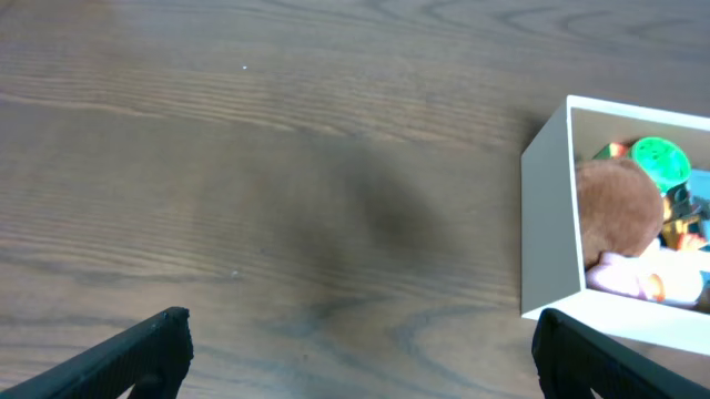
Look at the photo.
Prompt: Based on this wrist cam shot, is the brown furry toy at (619, 201) left of where the TCP is now? (yes/no)
Response: no

Prompt: Along the tool's pointing axis, how far past the tip is the brown furry toy at (619, 201)? In cm, please.
Response: 18.9 cm

